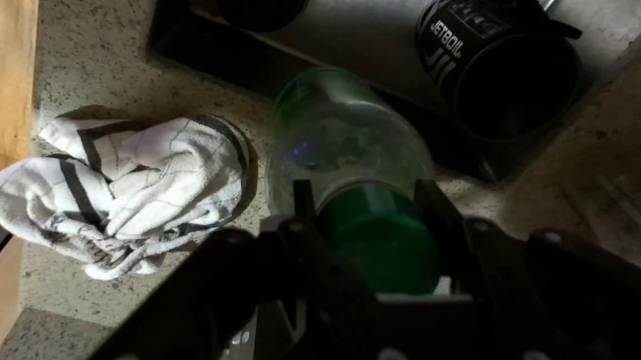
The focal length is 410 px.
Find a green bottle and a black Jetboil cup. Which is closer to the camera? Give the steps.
Green bottle: at (339, 137), depth ≈ 18.2 cm
Black Jetboil cup: at (456, 53), depth ≈ 35.8 cm
Comparison: 18.2 < 35.8
Closer to the camera: green bottle
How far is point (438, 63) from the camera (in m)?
0.389
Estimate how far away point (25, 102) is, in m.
1.426
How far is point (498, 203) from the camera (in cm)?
45.0
